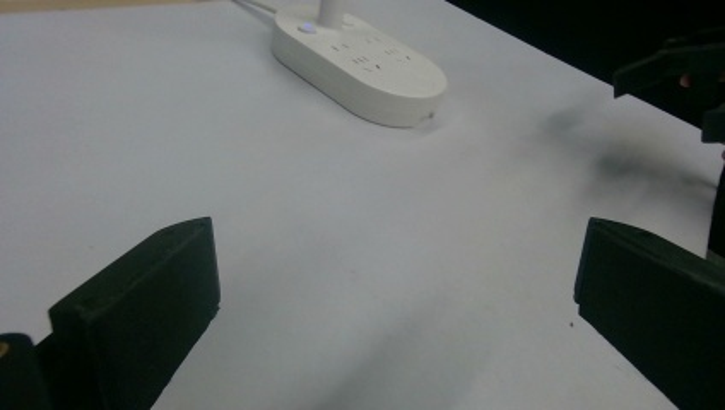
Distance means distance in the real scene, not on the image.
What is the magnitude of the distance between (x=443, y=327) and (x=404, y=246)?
0.171 feet

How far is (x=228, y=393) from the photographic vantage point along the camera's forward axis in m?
0.15

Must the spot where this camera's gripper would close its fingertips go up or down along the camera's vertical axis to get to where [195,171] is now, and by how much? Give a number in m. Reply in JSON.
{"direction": "up", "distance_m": 0.028}

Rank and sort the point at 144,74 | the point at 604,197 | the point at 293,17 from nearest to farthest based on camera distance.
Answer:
the point at 144,74, the point at 604,197, the point at 293,17

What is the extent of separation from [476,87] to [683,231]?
0.23 meters

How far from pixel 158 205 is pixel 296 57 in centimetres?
18.2

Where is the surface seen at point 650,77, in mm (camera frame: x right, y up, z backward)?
(243, 108, -311)

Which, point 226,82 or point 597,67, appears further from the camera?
point 597,67

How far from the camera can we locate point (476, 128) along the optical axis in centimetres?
33.9

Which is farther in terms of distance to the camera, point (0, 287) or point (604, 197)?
point (604, 197)

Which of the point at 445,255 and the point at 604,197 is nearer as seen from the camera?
the point at 445,255

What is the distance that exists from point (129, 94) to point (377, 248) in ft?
0.68

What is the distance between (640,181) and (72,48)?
1.629ft

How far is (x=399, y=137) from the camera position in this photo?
0.987ft

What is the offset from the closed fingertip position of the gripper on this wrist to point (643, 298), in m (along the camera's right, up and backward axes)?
(0.045, -0.011, 0.042)

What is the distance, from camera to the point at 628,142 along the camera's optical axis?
39.6 cm

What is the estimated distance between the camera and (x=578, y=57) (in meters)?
0.59

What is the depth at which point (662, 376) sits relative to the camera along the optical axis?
6.9 cm

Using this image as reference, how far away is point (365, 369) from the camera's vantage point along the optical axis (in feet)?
0.55

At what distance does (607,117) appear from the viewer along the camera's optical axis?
0.43 meters

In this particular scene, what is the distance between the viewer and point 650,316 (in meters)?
0.07

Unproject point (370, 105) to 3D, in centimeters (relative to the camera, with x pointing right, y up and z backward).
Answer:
(0.6, 7.9, -29.3)

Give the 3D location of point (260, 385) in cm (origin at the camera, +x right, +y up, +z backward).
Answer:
(-4.2, -7.5, -15.3)

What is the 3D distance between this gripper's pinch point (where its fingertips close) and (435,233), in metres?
0.13

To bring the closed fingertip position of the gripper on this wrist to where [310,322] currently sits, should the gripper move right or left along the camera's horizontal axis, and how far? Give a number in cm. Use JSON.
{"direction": "left", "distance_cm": 3.5}

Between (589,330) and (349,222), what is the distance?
0.497 ft

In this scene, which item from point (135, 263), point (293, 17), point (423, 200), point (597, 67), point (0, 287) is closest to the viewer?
point (135, 263)
